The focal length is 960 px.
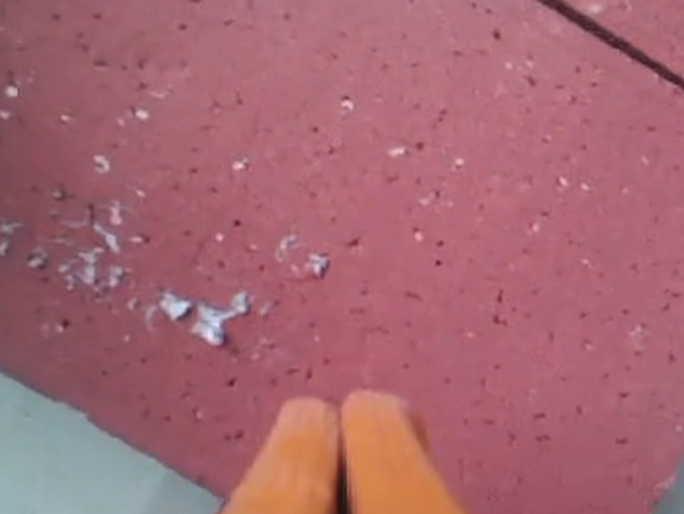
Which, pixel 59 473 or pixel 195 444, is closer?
pixel 195 444

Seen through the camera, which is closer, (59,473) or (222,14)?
(222,14)

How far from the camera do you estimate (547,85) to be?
0.644 ft

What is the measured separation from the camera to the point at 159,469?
0.226 metres

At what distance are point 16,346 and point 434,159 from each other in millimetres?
87

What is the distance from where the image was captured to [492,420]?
189 mm

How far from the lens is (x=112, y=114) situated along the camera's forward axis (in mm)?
185

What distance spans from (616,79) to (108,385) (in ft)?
0.386

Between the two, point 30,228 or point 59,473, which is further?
point 59,473

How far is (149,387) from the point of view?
0.598ft

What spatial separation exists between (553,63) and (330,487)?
5.02 inches

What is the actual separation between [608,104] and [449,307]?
54 millimetres

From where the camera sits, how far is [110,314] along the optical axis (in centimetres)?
18.2

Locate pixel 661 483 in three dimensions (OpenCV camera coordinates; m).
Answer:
(0.062, 0.044, 0.191)

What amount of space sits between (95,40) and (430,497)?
0.415 feet

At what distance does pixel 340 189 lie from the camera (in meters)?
0.189

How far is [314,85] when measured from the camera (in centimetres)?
19.0

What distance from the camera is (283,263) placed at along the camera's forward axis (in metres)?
0.186

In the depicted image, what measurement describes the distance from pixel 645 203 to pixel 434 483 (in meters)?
0.119

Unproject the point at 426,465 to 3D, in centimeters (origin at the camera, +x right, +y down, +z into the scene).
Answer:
(0.9, 2.1, 9.9)

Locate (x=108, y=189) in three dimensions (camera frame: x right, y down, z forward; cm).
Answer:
(-4.4, -1.3, 18.3)
